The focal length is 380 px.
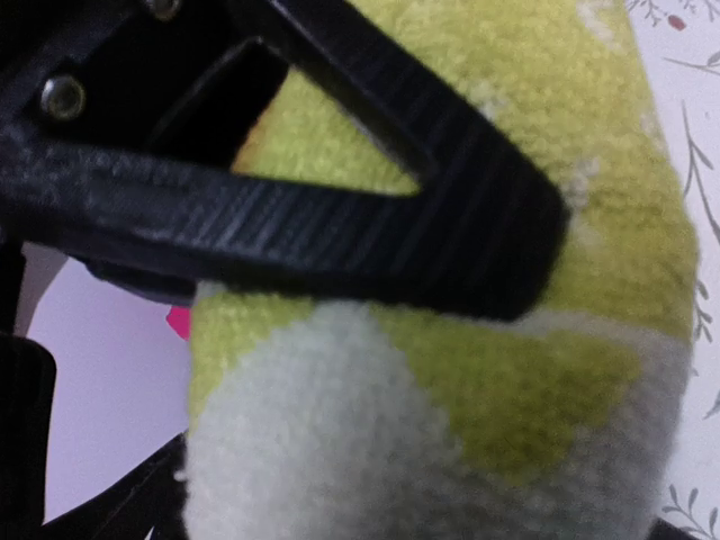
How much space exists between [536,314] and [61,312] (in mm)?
678

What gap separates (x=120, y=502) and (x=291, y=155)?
0.241 ft

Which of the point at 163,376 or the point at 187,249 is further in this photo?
the point at 163,376

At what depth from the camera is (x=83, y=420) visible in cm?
44.7

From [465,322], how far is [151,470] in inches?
3.03

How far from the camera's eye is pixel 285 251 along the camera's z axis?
0.04 m

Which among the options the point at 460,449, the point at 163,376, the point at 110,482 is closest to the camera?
the point at 460,449

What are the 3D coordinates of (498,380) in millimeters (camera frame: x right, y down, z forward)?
(15, 12, 37)

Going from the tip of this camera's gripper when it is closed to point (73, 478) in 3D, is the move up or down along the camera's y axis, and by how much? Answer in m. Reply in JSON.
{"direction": "down", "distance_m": 0.263}

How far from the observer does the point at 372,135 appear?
0.05 m

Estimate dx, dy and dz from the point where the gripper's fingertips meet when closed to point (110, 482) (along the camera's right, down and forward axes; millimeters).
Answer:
(-368, 273, 335)

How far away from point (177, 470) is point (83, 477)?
0.56 meters

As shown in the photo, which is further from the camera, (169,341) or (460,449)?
(169,341)

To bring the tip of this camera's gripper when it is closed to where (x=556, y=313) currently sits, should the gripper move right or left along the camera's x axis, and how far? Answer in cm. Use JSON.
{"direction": "right", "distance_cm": 2.2}

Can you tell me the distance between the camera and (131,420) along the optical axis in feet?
1.61

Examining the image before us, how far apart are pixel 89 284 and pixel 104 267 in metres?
0.62

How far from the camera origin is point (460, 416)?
37mm

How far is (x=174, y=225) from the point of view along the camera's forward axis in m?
0.04

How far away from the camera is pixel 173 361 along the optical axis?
57.2 cm

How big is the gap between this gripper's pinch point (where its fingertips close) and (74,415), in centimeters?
57.8

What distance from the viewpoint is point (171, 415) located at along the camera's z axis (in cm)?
53.1

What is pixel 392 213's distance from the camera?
4.0cm

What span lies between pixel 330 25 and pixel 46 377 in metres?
0.09

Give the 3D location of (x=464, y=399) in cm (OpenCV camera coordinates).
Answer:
(1.1, 1.4, 3.7)

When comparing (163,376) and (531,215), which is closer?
(531,215)

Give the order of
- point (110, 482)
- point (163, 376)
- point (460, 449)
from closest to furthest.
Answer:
point (460, 449) < point (110, 482) < point (163, 376)

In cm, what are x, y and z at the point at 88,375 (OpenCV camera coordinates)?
(-41.9, 17.2, 48.1)
